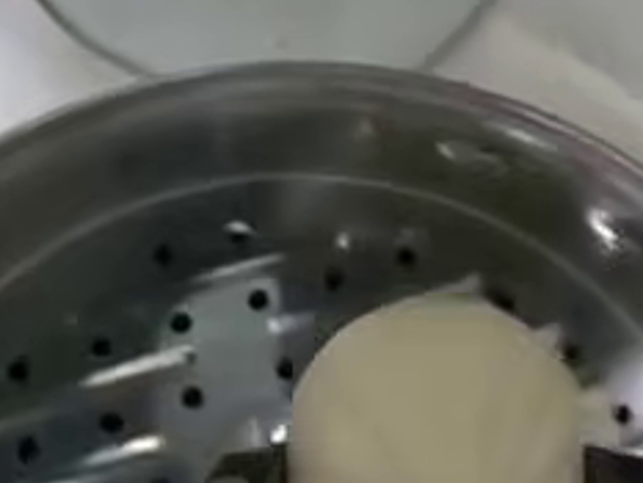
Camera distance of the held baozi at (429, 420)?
0.22 m
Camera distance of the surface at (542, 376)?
0.23 m
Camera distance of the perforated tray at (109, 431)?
0.28 m
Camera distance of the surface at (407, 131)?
0.26 m
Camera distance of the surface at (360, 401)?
0.23 m
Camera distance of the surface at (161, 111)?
0.24 m
